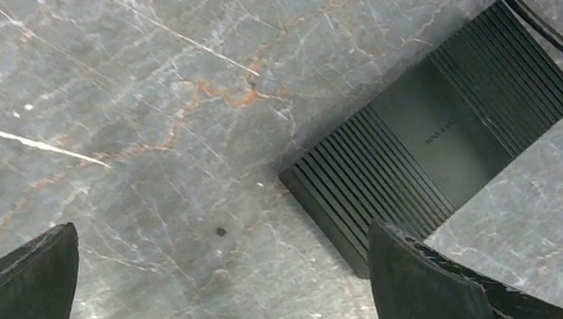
Range to the surface at column 362, row 145 in centimetres? Tell me briefly. Answer: Estimated at 24.5 cm.
From the camera, how far is the surface at column 168, row 51 in centimetres? Tell me briefly. Answer: 26.3 cm, roughly.
Tell me the distance between the camera and the surface at column 8, row 17. Give it in centimetres. Tell me briefly. Answer: The depth is 25.2 cm.
What's the depth to the surface at column 462, row 235 in centimetres? Tell me briefly. Answer: I'd estimate 27.5 cm.
Any idea how far the surface at column 8, row 17 is from the surface at column 462, row 235 in centimetres? Tell me briefly. Answer: Best guess: 25.8 cm.
Estimate how far from the lens the surface at column 508, row 27 is. Give it in centimetres. Tell me briefly. Answer: Estimated at 26.7 cm.
Is it more than 10 cm from the camera to the surface at column 507, row 147? Answer: yes
How far from the camera would you say the surface at column 316, row 24 is in centimetres? Tell me briefly. Answer: Approximately 28.0 cm.
